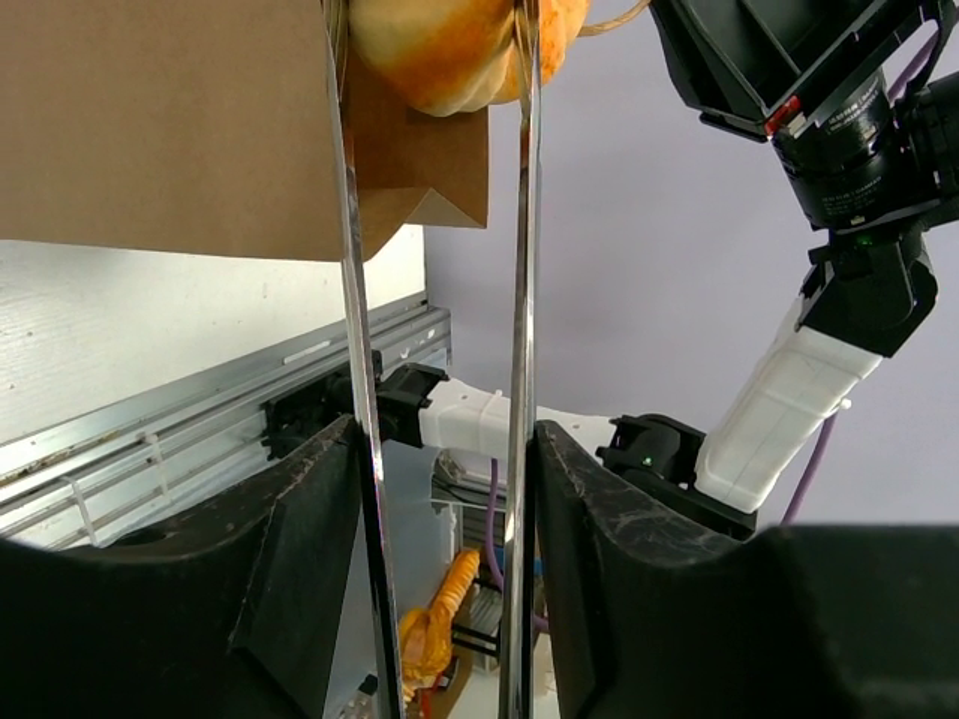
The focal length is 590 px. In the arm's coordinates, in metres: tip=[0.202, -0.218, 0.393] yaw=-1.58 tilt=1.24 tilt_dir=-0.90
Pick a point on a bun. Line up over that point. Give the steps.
Bun: pixel (451, 51)
Where the gripper would land: left of the image
Error right in the image ≈ 0.043 m
Error up in the image ≈ 0.099 m
Image right, in the arm's axes = (cos(yaw), sin(yaw)) = (cos(-1.58), sin(-1.58)) = (-0.009, -1.000)
Image up, in the arm's axes = (-sin(yaw), cos(yaw)) = (1.000, -0.009)
Move = error right × image right + error up × image up = 0.043 × (-0.009, -1.000) + 0.099 × (1.000, -0.009) = (0.099, -0.044) m
New position = tip + move = (0.202, -0.218) + (0.099, -0.044) = (0.301, -0.262) m
Distance to move = √(0.099² + (-0.044)²) = 0.108 m
Lined up already (within 0.02 m)? 0.108 ≥ 0.02, so no
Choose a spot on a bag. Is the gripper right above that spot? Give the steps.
Bag: pixel (167, 122)
Where the gripper would land: left of the image
Error right in the image ≈ 0.032 m
Error up in the image ≈ 0.085 m
Image right, in the arm's axes = (cos(yaw), sin(yaw)) = (cos(-1.58), sin(-1.58)) = (-0.009, -1.000)
Image up, in the arm's axes = (-sin(yaw), cos(yaw)) = (1.000, -0.009)
Move = error right × image right + error up × image up = 0.032 × (-0.009, -1.000) + 0.085 × (1.000, -0.009) = (0.085, -0.033) m
New position = tip + move = (0.202, -0.218) + (0.085, -0.033) = (0.287, -0.251) m
Distance to move = √(0.085² + (-0.033)²) = 0.091 m
Lined up (within 0.02 m)? 0.091 ≥ 0.02, so no
